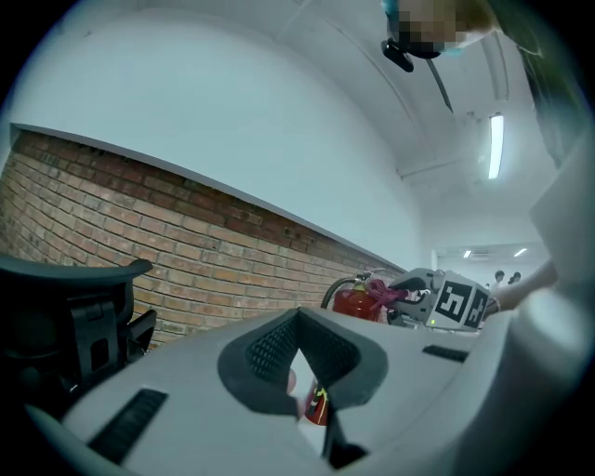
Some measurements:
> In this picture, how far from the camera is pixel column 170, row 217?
It's roughly 18.8 in from the lens.
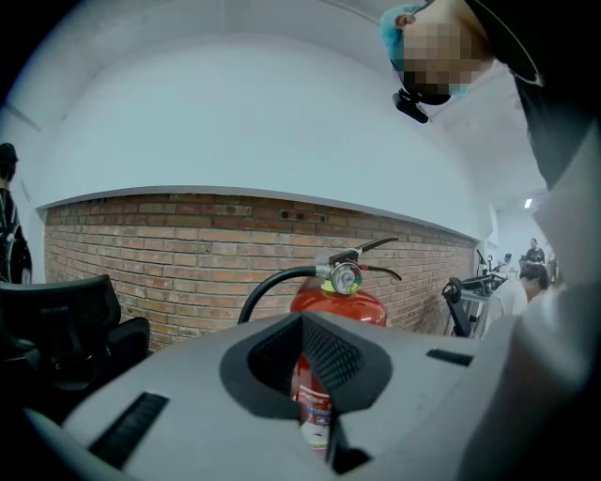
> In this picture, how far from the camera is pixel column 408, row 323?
It's roughly 34.5 in from the lens.
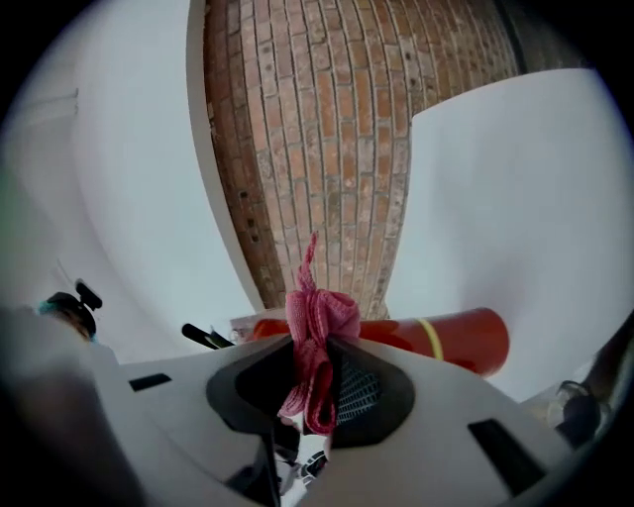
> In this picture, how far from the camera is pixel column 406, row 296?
It's roughly 20.0 in from the lens.
